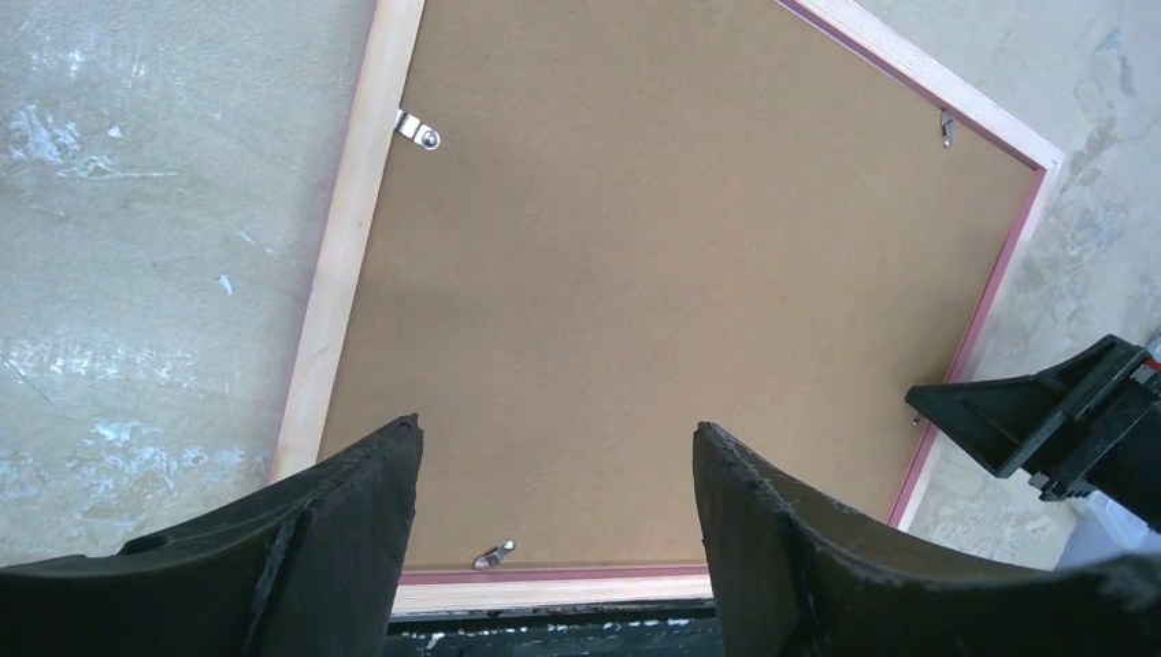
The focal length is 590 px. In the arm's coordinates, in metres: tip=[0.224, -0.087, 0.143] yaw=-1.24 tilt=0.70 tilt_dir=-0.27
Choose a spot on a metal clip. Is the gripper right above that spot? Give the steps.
Metal clip: pixel (412, 129)
Spot straight below the gripper: (443, 315)
Gap right in the image ≈ -0.009 m
Gap up in the image ≈ 0.077 m
Image right, in the arm's axes = (cos(yaw), sin(yaw)) = (cos(-1.24), sin(-1.24)) = (0.325, -0.946)
Image up, in the arm's axes = (-sin(yaw), cos(yaw)) = (0.946, 0.325)
Move = gap right × image right + gap up × image up = -0.009 × (0.325, -0.946) + 0.077 × (0.946, 0.325) = (0.070, 0.034) m
Target = tip + move = (0.224, -0.087) + (0.070, 0.034) = (0.294, -0.053) m
Length of the move = √(0.070² + 0.034²) = 0.078 m
Lined up (within 0.02 m)? 0.078 ≥ 0.02, so no
